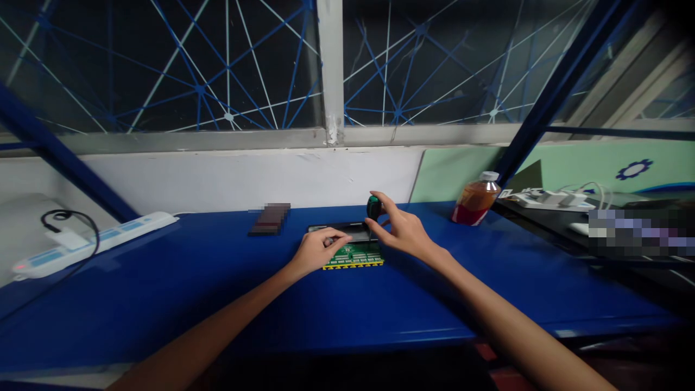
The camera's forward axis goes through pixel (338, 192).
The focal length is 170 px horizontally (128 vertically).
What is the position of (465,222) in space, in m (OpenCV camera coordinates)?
(0.324, 0.102, 0.426)

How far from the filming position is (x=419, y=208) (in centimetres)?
55.2

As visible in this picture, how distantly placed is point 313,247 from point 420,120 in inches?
22.22

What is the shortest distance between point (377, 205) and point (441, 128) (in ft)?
1.538

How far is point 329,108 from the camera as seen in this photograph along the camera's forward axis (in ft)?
1.441

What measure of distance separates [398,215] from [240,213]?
0.465m

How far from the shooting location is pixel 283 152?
436 millimetres

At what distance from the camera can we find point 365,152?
0.449 metres

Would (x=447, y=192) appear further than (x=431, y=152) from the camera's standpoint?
Yes

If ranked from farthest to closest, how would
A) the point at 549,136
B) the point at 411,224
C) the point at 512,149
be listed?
the point at 549,136 > the point at 512,149 > the point at 411,224

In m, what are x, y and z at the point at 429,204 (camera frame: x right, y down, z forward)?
(0.294, 0.055, 0.538)

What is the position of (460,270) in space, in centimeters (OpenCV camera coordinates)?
(17.4, 14.9, 23.9)

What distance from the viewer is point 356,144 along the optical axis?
54.0cm

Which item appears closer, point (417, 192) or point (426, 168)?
point (426, 168)

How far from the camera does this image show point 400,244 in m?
0.257

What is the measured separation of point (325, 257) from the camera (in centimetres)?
28.0

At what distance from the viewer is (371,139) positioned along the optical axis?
536 mm

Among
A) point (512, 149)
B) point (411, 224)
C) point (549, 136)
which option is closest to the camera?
point (411, 224)

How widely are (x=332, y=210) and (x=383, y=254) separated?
246 mm

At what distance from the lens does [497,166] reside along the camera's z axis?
1.632 feet

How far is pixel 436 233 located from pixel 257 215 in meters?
0.563

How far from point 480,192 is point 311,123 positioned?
0.492 meters

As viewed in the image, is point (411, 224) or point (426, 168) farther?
point (426, 168)
